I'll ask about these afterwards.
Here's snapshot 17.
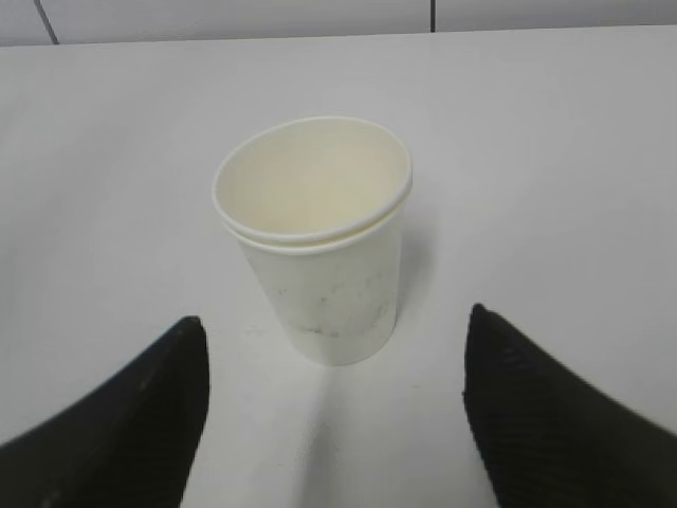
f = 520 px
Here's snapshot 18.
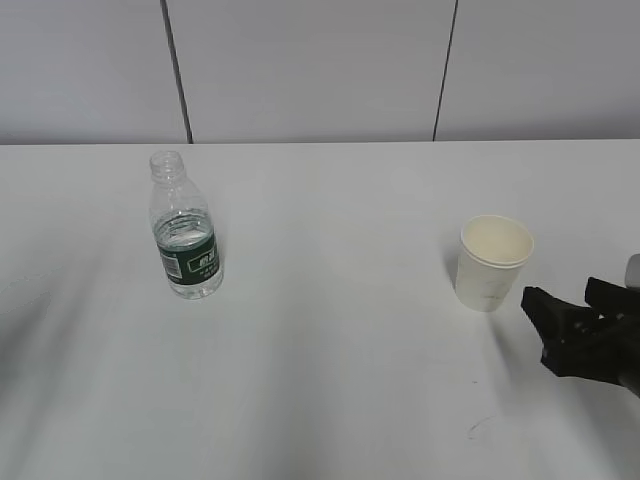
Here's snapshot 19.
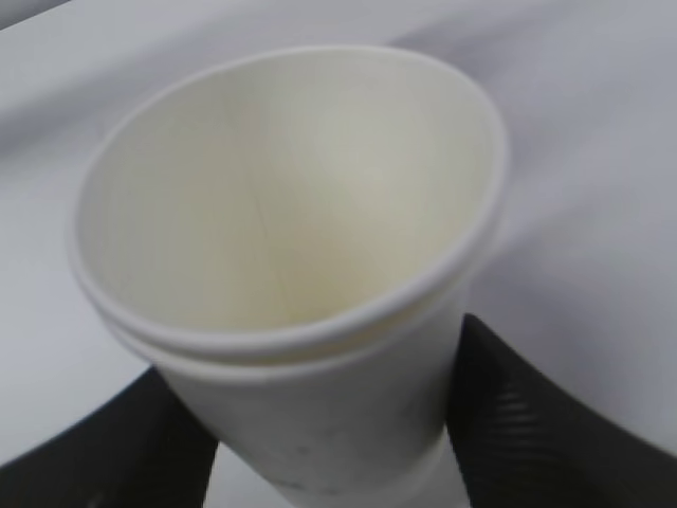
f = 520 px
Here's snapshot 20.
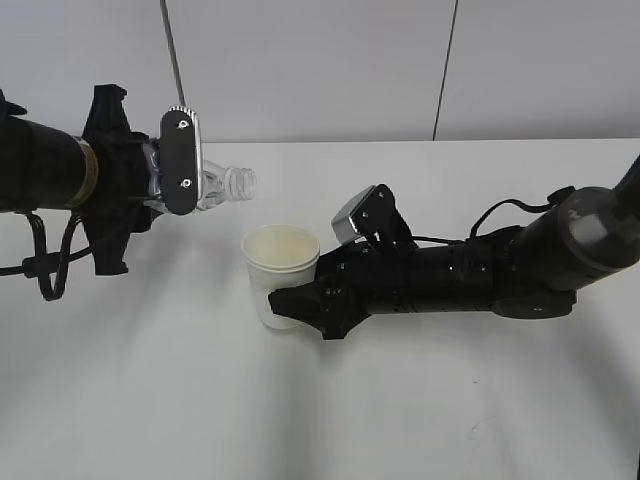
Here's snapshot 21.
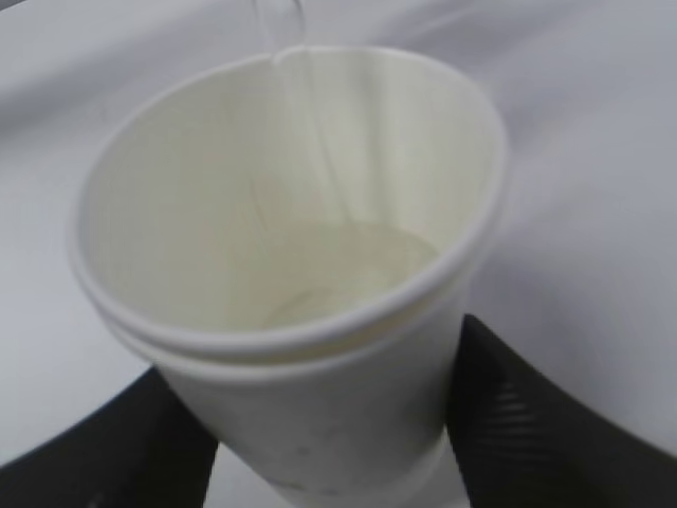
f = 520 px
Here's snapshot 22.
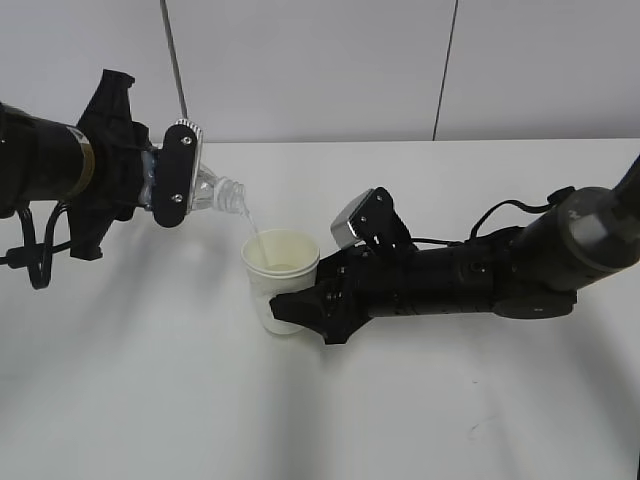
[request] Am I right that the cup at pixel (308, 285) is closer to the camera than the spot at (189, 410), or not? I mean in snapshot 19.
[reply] no
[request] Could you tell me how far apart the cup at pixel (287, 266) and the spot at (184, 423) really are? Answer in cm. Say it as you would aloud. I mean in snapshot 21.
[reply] six centimetres
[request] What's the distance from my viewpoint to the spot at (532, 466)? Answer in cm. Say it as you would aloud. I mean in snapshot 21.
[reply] seven centimetres
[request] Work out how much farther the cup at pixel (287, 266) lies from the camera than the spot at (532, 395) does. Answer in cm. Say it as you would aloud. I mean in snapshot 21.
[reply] six centimetres
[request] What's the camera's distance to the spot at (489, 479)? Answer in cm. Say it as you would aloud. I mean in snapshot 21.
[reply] nine centimetres
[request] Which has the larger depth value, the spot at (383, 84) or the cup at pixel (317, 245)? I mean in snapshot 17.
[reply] the spot at (383, 84)
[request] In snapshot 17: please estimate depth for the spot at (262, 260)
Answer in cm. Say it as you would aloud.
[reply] eighteen centimetres
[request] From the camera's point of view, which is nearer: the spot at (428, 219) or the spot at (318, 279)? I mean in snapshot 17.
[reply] the spot at (318, 279)
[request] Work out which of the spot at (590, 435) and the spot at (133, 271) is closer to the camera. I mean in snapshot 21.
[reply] the spot at (590, 435)
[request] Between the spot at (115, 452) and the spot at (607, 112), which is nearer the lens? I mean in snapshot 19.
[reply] the spot at (115, 452)
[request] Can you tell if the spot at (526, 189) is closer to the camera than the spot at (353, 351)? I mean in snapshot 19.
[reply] no
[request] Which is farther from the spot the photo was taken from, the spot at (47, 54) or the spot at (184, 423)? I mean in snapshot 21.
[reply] the spot at (47, 54)
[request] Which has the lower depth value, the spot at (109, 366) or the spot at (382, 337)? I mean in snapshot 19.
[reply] the spot at (382, 337)
